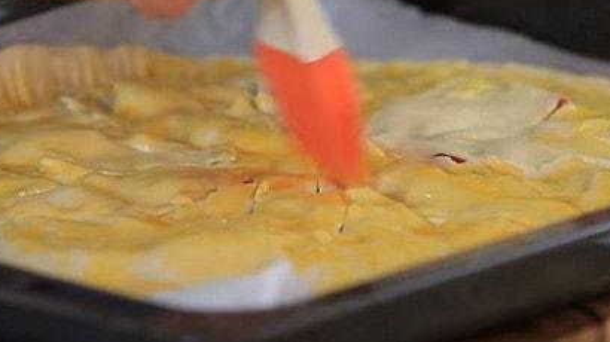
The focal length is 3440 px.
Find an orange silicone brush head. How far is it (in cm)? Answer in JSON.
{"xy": [319, 109], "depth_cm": 114.4}
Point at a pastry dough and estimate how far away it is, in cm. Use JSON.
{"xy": [249, 188], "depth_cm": 112.8}
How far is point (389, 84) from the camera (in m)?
1.307
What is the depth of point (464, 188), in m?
1.128
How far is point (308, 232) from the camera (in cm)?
107.9
